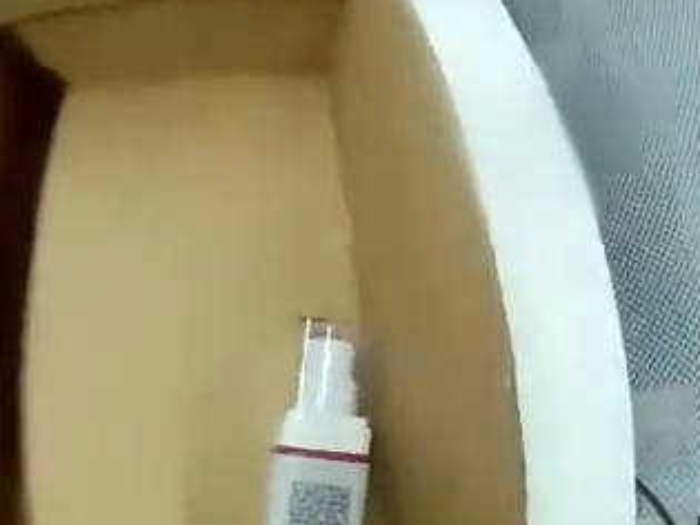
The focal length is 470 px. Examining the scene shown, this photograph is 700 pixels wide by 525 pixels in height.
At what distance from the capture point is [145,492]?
0.13 metres

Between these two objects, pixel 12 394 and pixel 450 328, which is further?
pixel 12 394

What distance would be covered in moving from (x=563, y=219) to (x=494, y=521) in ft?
0.58

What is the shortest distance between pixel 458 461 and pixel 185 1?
0.604ft

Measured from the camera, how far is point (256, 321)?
0.16m

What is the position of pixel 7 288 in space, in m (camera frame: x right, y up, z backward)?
(-0.127, -0.004, -0.142)

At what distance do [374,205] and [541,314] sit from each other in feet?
0.30

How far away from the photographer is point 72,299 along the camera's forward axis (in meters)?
0.15

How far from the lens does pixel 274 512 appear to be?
11.3 centimetres

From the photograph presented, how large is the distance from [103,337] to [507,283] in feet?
0.53

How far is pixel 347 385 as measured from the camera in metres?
0.14

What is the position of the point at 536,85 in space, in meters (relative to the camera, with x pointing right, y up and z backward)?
(0.115, 0.111, -0.256)

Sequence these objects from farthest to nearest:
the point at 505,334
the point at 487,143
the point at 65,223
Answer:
the point at 487,143 → the point at 65,223 → the point at 505,334

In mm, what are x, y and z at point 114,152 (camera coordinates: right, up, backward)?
(-95, 50, -175)

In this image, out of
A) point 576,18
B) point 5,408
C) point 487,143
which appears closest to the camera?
point 5,408

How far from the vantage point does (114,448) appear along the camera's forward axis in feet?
0.43

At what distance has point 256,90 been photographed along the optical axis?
202 millimetres

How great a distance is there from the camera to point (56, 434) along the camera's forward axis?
12.9 centimetres

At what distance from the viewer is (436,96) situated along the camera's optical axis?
0.342 ft

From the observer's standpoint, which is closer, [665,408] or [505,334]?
[505,334]

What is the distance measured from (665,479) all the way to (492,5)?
0.30 meters

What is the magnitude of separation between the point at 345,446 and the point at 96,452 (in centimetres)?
8.4
